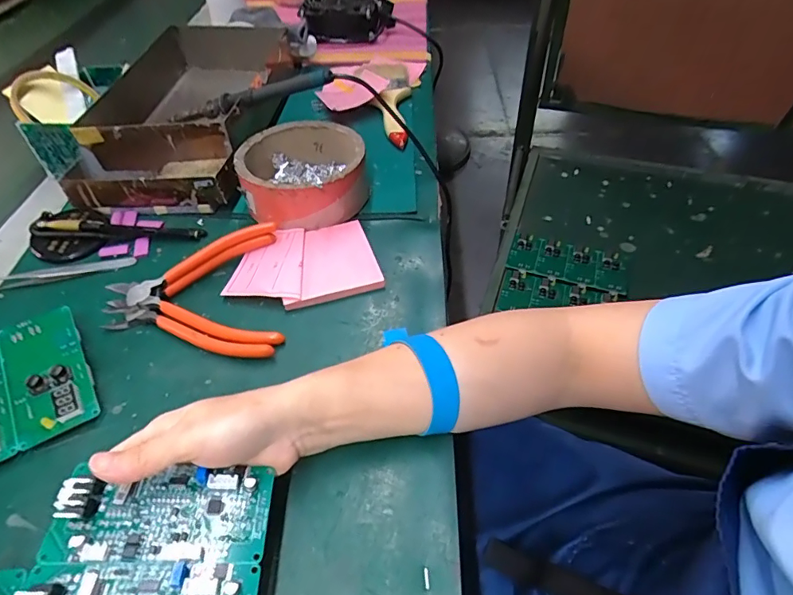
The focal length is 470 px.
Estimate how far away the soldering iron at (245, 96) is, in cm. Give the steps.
Opposite edges: (171, 120), (332, 72)
True span across the line of sight ~ 17.5 cm
Span in the image = sqrt((332 - 171)**2 + (120 - 72)**2) = 168 px
Distance = focal length * true span / span in the image = 470 * 17.5 / 168 = 49.0 cm
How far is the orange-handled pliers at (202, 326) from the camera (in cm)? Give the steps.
Opposite edges: (106, 303), (283, 343)
True span across the line of sight ~ 14.2 cm
Span in the image = sqrt((283 - 106)**2 + (343 - 303)**2) = 181 px
Distance = focal length * true span / span in the image = 470 * 14.2 / 181 = 36.9 cm
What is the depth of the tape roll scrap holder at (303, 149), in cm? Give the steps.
Opposite edges: (234, 169), (367, 170)
True span across the line of sight ~ 13.1 cm
Span in the image = sqrt((367 - 234)**2 + (170 - 169)**2) = 133 px
Distance = focal length * true span / span in the image = 470 * 13.1 / 133 = 46.3 cm
